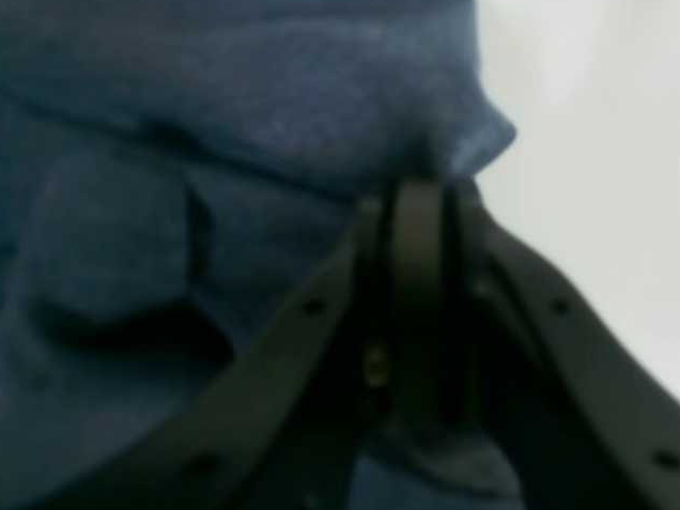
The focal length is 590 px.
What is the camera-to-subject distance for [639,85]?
0.631 feet

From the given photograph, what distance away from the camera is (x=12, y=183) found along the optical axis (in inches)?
5.83

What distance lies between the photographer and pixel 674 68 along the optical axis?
0.191 m

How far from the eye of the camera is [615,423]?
0.193 ft

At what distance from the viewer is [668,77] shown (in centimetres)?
19.1

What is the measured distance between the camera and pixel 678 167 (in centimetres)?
18.9
